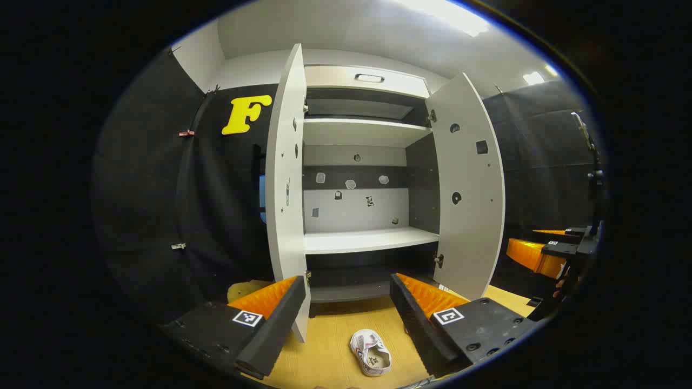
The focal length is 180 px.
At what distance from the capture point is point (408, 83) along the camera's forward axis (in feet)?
1.920

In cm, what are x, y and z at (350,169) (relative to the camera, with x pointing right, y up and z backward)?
(2.4, 13.4, -77.8)

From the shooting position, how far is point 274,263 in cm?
21.8

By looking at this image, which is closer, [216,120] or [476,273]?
[476,273]

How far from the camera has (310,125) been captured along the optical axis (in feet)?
1.824

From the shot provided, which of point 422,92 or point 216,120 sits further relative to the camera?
point 216,120

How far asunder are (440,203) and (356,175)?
1.294 ft

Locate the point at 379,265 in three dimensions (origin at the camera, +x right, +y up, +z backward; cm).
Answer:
(15.5, -35.3, -70.8)

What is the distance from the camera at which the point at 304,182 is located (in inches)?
29.42

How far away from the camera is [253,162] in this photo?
0.802 metres

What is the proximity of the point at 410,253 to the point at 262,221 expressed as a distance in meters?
0.740

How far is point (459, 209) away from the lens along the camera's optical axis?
43.6 centimetres

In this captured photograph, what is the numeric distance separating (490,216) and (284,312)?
1.518ft

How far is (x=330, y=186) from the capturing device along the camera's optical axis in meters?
0.764

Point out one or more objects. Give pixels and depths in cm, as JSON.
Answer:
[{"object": "handle", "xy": [370, 78], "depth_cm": 57.3}, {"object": "white shoe cabinet", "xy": [367, 239], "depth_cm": 58.2}]

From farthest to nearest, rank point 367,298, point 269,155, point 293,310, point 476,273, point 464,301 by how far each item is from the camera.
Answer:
1. point 367,298
2. point 476,273
3. point 269,155
4. point 293,310
5. point 464,301

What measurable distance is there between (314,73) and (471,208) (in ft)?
2.667

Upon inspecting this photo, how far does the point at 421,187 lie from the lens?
67.6 cm
